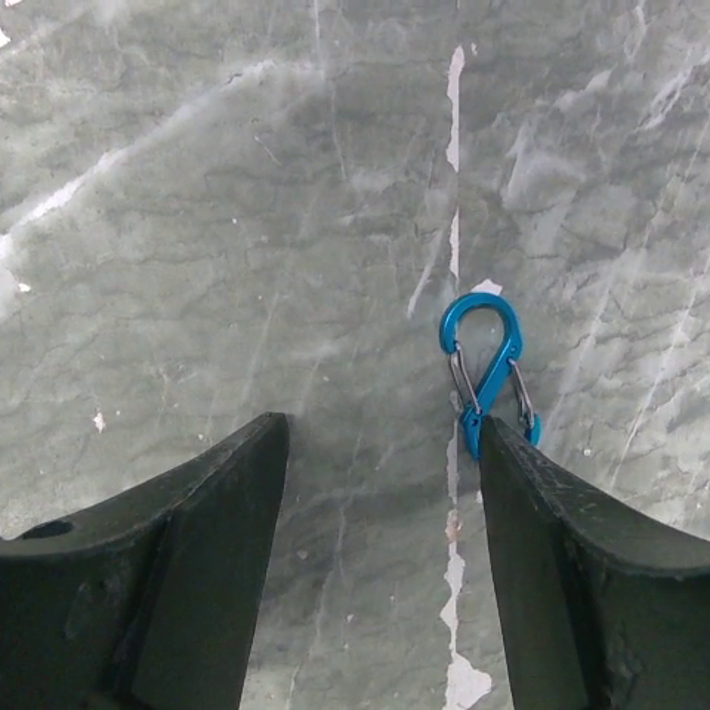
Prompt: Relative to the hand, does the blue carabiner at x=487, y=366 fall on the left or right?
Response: right

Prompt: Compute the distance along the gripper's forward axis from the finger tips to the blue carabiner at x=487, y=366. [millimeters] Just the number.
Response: 23

